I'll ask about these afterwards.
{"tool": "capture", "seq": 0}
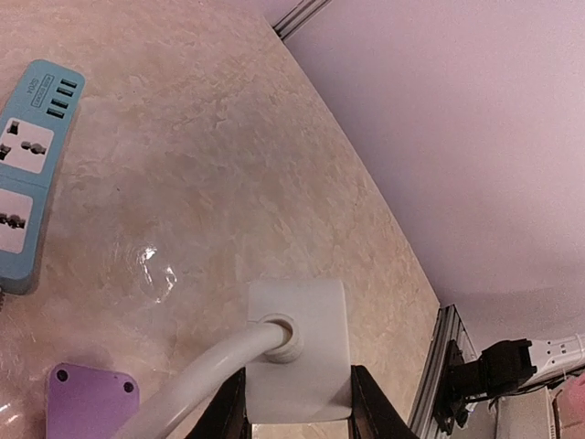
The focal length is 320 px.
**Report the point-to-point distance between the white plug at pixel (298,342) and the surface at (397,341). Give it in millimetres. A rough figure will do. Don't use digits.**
three hundred eighty-three millimetres

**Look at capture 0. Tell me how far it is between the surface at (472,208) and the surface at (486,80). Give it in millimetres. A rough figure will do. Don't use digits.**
two hundred fifty-three millimetres

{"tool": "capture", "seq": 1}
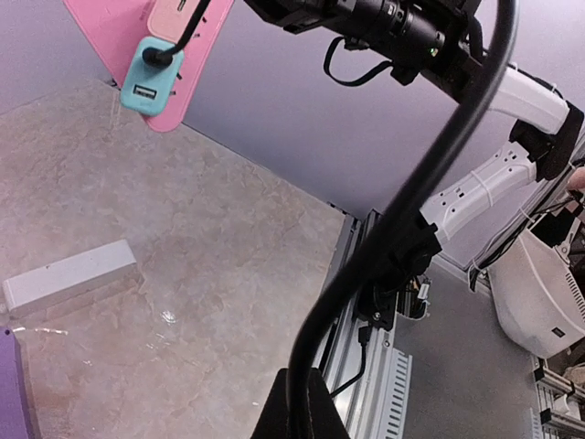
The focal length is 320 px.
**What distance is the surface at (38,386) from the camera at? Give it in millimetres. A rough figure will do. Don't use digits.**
two hundred nineteen millimetres

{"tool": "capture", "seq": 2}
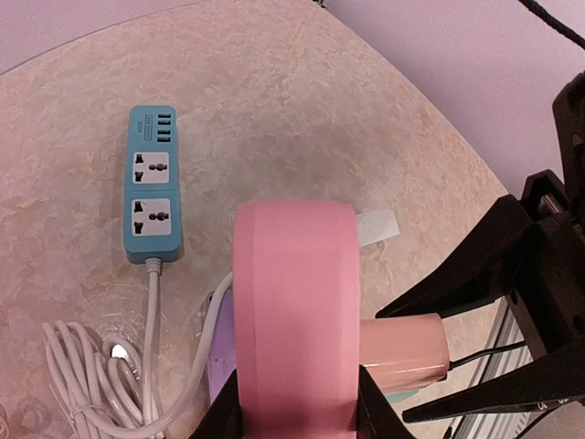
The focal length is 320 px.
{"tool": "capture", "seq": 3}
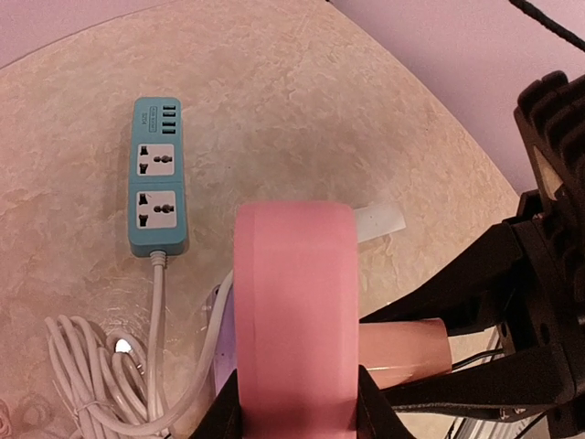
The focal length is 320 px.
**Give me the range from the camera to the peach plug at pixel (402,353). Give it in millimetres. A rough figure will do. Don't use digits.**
one hundred two millimetres

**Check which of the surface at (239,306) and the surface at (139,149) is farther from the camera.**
the surface at (139,149)

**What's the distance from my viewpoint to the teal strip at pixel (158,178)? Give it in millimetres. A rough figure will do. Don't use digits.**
two hundred sixty-three millimetres

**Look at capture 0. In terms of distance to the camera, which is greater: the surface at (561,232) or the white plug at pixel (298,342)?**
the surface at (561,232)

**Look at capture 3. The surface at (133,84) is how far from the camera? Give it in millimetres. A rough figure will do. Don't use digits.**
three hundred twenty-six millimetres

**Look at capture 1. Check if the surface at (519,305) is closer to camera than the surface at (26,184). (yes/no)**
no

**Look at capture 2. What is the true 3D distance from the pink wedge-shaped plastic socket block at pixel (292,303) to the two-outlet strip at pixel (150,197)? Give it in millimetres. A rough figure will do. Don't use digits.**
two hundred twenty-nine millimetres

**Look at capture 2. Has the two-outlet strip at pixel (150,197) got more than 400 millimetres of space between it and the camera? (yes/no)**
no

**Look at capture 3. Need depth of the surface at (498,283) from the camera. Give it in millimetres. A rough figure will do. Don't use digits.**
one hundred ten millimetres

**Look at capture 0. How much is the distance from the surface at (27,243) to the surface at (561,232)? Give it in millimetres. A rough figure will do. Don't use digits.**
seven hundred sixty-six millimetres

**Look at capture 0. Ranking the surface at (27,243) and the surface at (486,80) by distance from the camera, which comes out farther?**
the surface at (486,80)

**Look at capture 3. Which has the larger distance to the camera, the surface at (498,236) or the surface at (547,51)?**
the surface at (547,51)

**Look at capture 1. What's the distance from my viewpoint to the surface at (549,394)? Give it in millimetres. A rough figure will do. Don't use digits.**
five hundred millimetres

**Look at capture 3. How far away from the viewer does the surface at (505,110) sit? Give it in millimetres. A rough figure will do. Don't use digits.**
five hundred forty-five millimetres

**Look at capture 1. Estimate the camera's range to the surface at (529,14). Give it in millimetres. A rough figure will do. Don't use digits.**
four hundred one millimetres

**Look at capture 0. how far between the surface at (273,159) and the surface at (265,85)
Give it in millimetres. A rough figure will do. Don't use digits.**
one hundred forty-five millimetres

